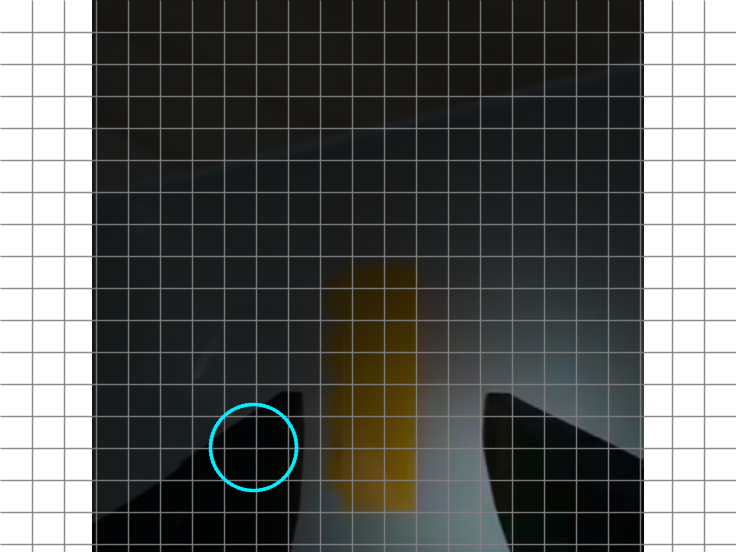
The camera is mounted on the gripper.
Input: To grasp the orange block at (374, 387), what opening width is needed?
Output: 0.023 metres
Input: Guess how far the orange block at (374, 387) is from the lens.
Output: 0.149 metres
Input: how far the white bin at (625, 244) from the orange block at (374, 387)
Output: 0.090 metres
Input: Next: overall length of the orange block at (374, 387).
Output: 0.064 metres
